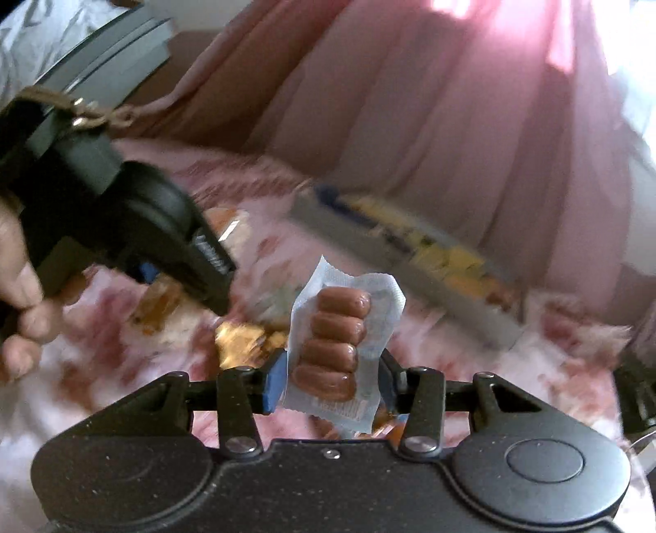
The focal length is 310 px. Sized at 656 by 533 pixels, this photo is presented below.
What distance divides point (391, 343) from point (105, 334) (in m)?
0.278

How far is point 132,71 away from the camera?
18.81 inches

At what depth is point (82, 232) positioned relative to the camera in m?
0.096

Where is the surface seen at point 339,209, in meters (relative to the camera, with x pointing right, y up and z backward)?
(0.014, 0.124, -0.510)

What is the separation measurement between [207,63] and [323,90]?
25.7 cm

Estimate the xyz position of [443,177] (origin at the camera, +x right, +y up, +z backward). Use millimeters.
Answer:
(246, 230, -613)

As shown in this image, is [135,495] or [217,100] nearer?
[135,495]

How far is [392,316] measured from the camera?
0.473ft

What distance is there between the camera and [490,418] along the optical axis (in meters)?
0.063

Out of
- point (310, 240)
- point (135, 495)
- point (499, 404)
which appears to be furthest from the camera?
point (310, 240)

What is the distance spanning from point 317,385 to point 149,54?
851 mm

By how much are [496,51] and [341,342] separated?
0.676m

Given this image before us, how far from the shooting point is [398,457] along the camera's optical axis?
0.054 metres

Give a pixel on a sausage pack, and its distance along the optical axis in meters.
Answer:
(338, 349), 0.136 meters

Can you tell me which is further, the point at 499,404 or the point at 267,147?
the point at 267,147

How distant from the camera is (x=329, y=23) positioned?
1.685 feet

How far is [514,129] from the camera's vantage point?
48.8 centimetres

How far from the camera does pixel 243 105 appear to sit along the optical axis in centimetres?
63.3
